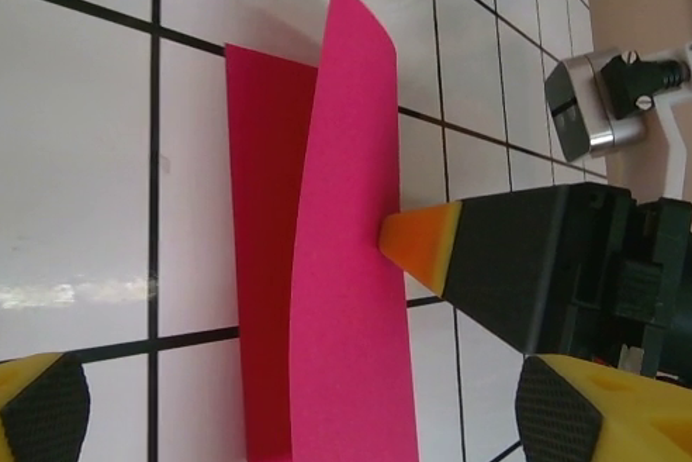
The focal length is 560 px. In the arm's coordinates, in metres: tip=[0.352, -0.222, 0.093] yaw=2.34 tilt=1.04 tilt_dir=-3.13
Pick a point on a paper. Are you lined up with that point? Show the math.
Paper: pixel (327, 369)
Where the gripper would land if lowered vertically: (60, 349)
Offset right in the image ≈ 0.084 m
Offset up in the image ≈ -0.011 m
Image right, in the arm's axes = (cos(yaw), sin(yaw)) = (cos(2.34), sin(2.34)) = (-0.696, 0.718)
Image up, in the arm's axes = (-sin(yaw), cos(yaw)) = (-0.718, -0.696)
Move = offset right × image right + offset up × image up = 0.084 × (-0.696, 0.718) + (-0.011) × (-0.718, -0.696) = (-0.051, 0.068) m
Goal = tip + move = (0.352, -0.222) + (-0.051, 0.068) = (0.301, -0.154) m
Length of the move = √((-0.051)² + 0.068²) = 0.085 m
Lined up (within 0.02 m)? 0.085 ≥ 0.02, so no
